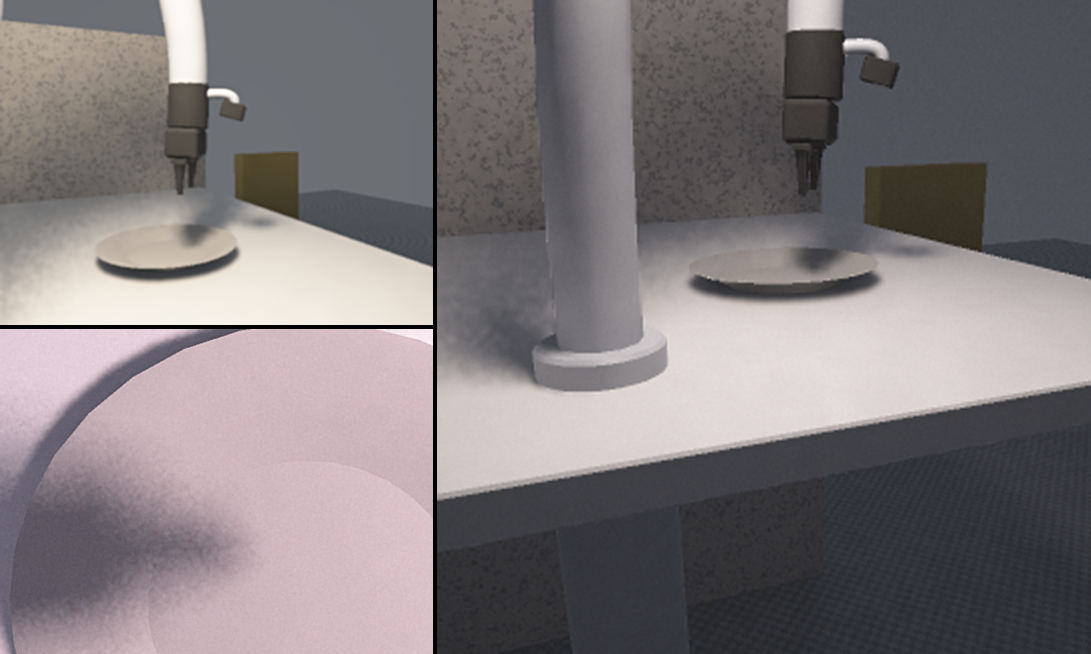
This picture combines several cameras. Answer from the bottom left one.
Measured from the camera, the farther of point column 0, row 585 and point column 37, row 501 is point column 0, row 585.
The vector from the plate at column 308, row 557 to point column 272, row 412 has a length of 2 inches.
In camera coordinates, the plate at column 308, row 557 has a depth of 8 inches.
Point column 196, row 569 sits 8 inches from the camera.
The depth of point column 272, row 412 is 7 inches.
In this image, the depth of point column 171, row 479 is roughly 8 inches.
